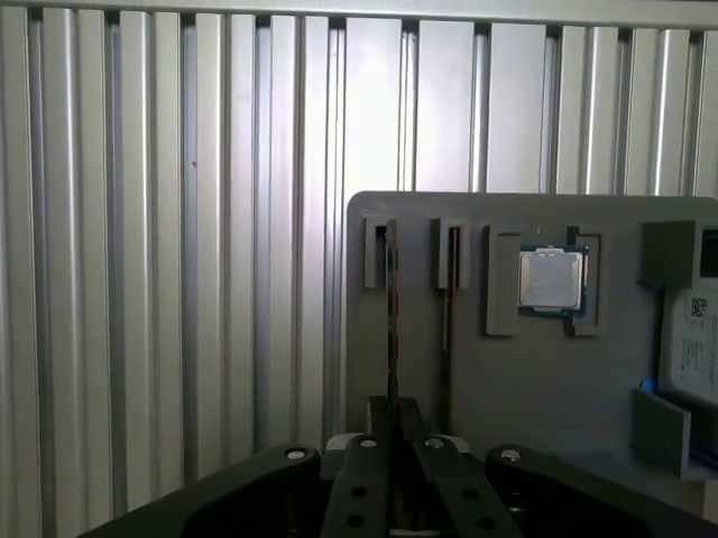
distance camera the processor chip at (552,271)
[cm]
22.9 centimetres

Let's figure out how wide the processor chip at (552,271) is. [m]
0.033 metres

